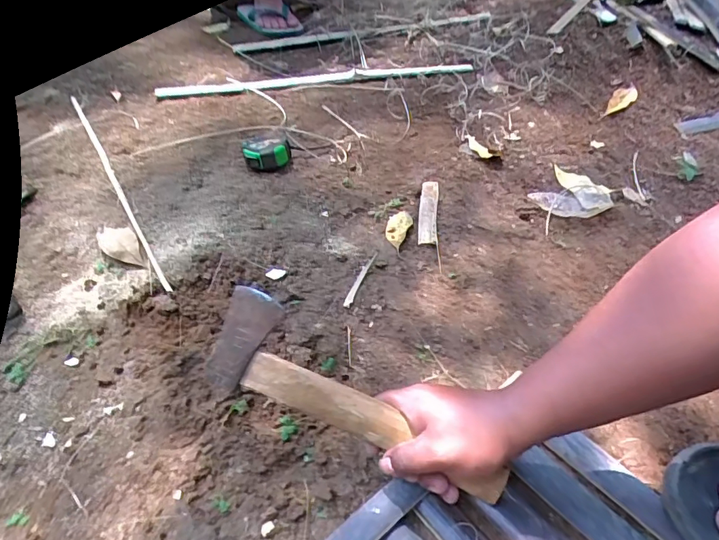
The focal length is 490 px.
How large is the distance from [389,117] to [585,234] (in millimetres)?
426

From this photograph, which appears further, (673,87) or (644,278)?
(673,87)

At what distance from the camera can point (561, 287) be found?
614 millimetres

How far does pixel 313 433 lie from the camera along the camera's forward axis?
48.9cm

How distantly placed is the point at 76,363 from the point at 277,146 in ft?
1.454

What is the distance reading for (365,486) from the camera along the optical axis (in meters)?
0.445

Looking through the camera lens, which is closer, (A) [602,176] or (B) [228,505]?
(B) [228,505]

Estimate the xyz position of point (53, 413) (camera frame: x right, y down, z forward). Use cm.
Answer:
(-32.4, 15.2, 51.6)

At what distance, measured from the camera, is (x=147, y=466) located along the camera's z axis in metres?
0.467

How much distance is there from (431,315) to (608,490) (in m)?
0.251

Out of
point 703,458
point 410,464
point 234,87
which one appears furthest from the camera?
point 234,87

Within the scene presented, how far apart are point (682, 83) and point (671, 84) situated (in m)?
0.016

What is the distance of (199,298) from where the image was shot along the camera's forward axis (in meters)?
0.635

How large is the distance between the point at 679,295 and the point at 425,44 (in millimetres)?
1038

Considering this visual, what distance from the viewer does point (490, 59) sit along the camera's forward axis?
1086 mm

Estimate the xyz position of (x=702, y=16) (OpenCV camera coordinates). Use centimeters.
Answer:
(69.9, -51.6, 99.5)

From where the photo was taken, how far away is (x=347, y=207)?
743 millimetres

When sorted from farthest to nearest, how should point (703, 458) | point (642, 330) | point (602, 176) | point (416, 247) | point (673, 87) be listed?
point (673, 87) > point (602, 176) > point (416, 247) > point (703, 458) > point (642, 330)

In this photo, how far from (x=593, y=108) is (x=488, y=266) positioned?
19.32 inches

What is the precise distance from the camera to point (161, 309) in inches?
23.92

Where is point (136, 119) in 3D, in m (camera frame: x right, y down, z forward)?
(-0.440, -0.298, 0.964)

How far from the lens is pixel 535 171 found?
0.806 meters

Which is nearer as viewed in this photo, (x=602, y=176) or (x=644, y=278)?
(x=644, y=278)
